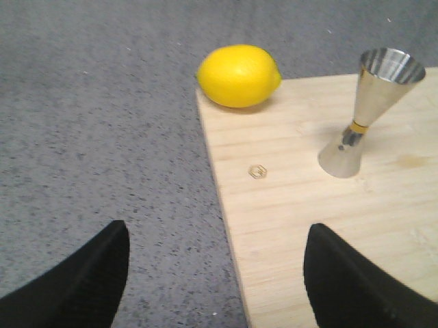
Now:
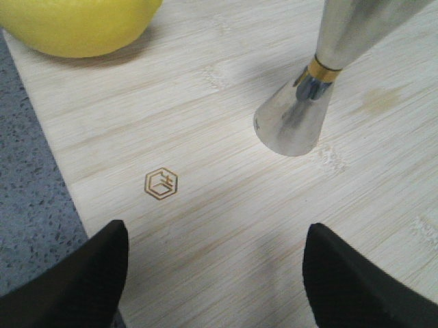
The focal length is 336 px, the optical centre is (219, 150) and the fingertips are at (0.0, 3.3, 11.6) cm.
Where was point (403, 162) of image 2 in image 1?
[415, 198]
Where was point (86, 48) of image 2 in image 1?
[235, 102]
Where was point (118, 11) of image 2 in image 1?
[256, 86]
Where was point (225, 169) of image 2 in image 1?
[294, 173]
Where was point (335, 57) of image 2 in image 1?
[361, 118]
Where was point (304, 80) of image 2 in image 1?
[347, 132]
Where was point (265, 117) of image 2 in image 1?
[324, 153]
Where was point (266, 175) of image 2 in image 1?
[318, 182]
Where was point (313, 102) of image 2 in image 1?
[351, 145]
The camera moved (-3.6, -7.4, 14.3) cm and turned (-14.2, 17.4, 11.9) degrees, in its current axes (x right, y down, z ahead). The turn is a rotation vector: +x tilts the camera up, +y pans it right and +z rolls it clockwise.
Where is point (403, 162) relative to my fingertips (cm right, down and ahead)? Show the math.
In image 1: (415, 198)
Lens distortion: small
Without the rotation = (415, 198) rotated by (14.2, -17.4, -11.9) degrees = (294, 86)
Shift in x = 294 - 403 = -109 px
Pixels from centre = 294 - 219 = 75 px
Depth = (focal length * move right - pixels from centre * move ahead) / shift = (336 * (-3.6) - 75 * 14.3) / (-109) = (-1209.6 - 1072.5) / (-109) = -2282.1 / (-109) = 20.9 cm
Right of the camera ≈ 11.3 cm
Down from the camera ≈ 0.8 cm
From the fingertips = (right, down, depth) - fingertips = (11.3, 0.8, 20.9) - (0.0, 3.3, 11.6) = (11.3, -2.5, 9.3) cm
If I closed now, would that point be between the fingertips? no
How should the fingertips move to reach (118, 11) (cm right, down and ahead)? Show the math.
In image 1: (256, 86)
Lens distortion: small
Without the rotation = (256, 86) rotated by (14.2, -17.4, -11.9) degrees = (127, -5)
Shift in y = -5 - 11 = -16 px
Pixels from centre = -5 - 150 = -155 px
Depth = (focal length * move down - pixels from centre * move ahead) / shift = (336 * (-7.4) - (-155) * 14.3) / (-16) = (-2486.4 - (-2216.5)) / (-16) = -269.9 / (-16) = 16.9 cm
Right of the camera = (x - centre x) * depth / focal length = (118 - 219) * 16.9 / 336 = -5.1 cm
Down from the camera = (y - centre y) * depth / focal length = (11 - 150) * 16.9 / 336 = -7.0 cm
From the fingertips = (right, down, depth) - fingertips = (-5.1, -7.0, 16.9) - (0.0, 3.3, 11.6) = (-5.1, -10.3, 5.3) cm
If I closed now, would that point be between the fingertips? no
